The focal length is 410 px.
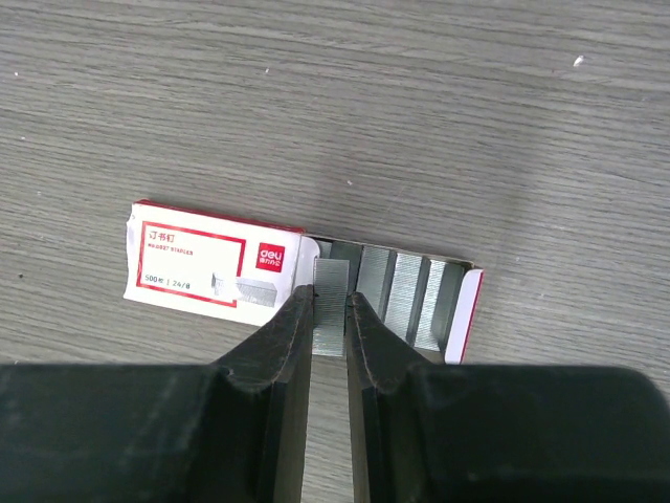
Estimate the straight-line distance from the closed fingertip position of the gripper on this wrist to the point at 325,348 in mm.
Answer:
21

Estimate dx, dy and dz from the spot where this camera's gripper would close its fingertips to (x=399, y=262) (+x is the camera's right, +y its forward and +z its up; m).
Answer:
(0.027, 0.007, 0.014)

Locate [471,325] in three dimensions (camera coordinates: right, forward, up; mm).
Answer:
(52, 159, -29)

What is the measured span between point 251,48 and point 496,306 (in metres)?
0.136

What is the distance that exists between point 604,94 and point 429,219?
0.075m

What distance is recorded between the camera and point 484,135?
0.150m

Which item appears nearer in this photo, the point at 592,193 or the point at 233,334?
the point at 592,193

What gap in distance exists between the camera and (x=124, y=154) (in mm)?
167

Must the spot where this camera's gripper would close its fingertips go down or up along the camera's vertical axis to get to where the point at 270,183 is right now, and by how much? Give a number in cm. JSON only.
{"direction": "up", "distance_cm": 4.4}

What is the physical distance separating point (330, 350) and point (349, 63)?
0.356 feet

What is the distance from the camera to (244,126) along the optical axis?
160mm

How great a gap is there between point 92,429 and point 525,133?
6.18 inches

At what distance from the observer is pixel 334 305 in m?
0.152

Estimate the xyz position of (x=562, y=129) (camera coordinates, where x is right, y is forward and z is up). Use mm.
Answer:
(82, 147, 44)

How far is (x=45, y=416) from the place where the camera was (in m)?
0.032

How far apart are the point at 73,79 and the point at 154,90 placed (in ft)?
0.116

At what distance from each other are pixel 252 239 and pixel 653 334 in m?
0.155

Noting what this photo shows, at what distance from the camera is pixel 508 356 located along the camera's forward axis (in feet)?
0.522

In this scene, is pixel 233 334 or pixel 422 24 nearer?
pixel 422 24

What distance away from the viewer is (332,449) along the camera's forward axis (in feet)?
0.569

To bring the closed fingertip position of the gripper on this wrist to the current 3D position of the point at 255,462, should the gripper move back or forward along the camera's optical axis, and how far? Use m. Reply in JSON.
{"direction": "back", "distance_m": 0.091}

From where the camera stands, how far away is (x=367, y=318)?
0.113m

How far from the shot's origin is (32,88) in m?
0.168

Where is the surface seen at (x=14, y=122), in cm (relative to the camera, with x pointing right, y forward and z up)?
(-13.6, 17.1, 5.4)
